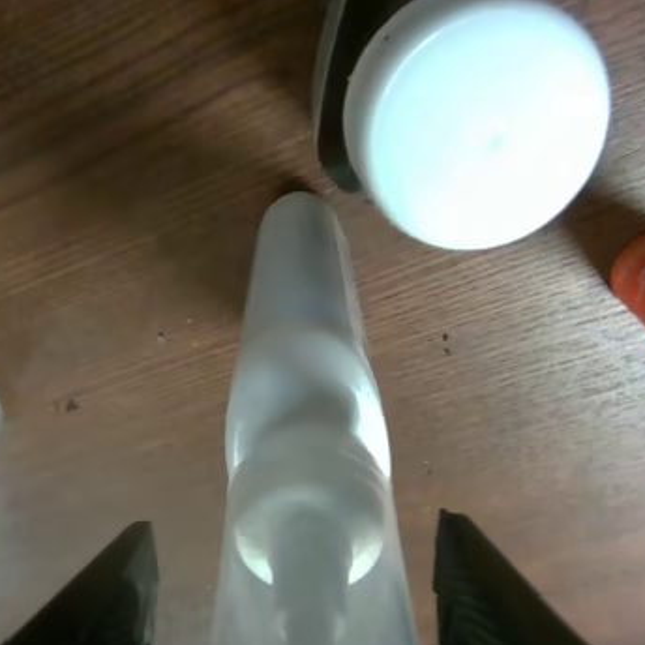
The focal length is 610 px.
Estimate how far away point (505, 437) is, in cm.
23.1
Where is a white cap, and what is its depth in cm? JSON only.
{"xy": [479, 89], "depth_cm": 6.9}
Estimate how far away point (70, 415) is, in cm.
23.5
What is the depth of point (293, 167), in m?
0.184
